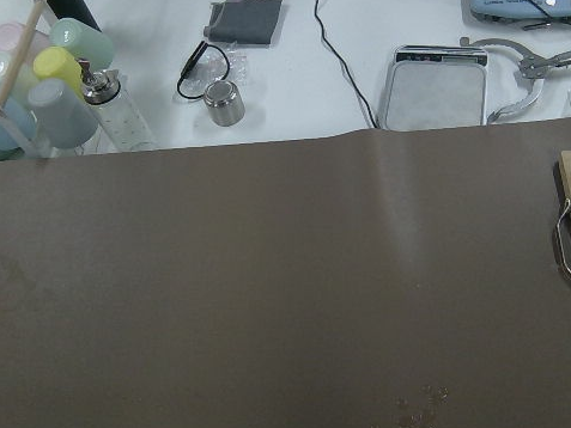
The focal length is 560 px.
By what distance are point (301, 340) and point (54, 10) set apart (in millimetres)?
747

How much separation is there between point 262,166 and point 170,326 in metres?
0.229

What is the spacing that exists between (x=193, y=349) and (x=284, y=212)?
0.626 ft

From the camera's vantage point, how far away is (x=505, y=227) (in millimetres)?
616

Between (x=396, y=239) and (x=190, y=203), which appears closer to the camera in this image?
(x=396, y=239)

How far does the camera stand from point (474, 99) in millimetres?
800

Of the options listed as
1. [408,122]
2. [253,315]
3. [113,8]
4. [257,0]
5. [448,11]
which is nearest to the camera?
[253,315]

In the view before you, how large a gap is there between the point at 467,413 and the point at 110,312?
401 mm

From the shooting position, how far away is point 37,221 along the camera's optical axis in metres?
0.738

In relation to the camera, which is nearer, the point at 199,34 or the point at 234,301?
the point at 234,301

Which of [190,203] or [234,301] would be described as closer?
[234,301]

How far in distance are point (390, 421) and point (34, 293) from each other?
44.1 cm

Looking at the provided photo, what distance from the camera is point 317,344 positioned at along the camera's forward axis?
588 millimetres

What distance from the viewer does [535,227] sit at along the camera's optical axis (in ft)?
1.998

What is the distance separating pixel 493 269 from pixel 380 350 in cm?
15.2

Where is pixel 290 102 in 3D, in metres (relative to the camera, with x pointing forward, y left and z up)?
(0.908, -0.008, 0.184)

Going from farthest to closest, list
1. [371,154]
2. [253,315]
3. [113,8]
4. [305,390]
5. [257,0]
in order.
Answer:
1. [113,8]
2. [257,0]
3. [371,154]
4. [253,315]
5. [305,390]

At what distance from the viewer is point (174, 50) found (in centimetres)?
102.5

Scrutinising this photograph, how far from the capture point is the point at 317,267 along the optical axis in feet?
2.077

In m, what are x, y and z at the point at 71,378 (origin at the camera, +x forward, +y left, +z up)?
(0.620, 0.233, -0.179)

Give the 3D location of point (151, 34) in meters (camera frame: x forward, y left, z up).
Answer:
(1.061, 0.255, 0.343)

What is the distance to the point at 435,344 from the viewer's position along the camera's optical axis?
22.27 inches

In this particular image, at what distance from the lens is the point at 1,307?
2.233 feet
